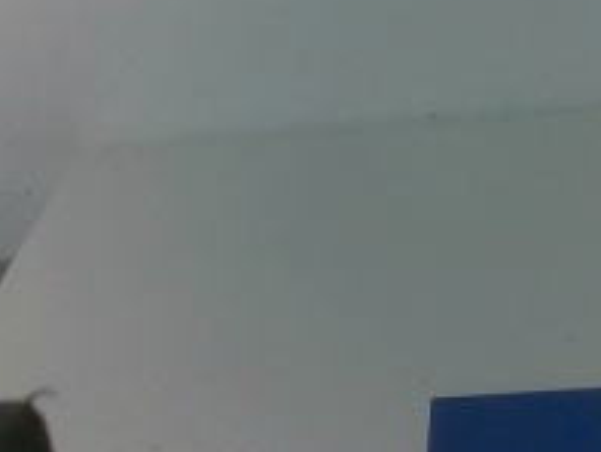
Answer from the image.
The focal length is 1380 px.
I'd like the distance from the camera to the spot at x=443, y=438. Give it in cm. 33.9
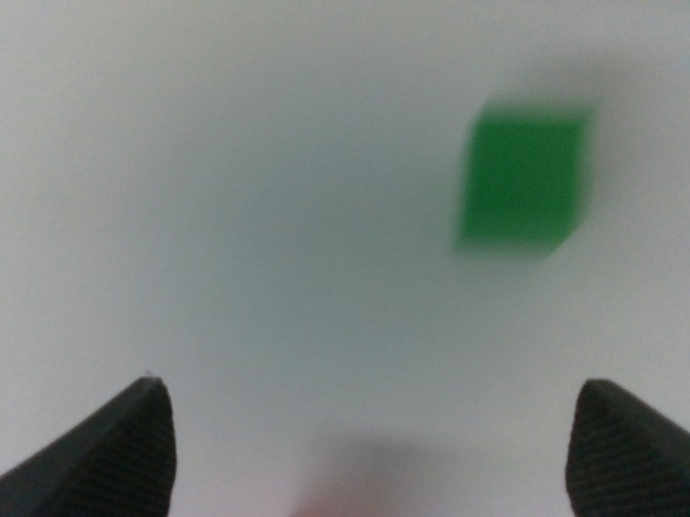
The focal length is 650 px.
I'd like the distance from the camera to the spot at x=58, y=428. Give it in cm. 33.5
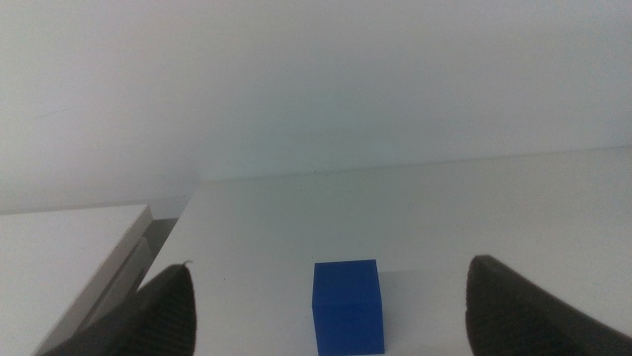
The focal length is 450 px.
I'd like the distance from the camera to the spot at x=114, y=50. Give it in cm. 56.5
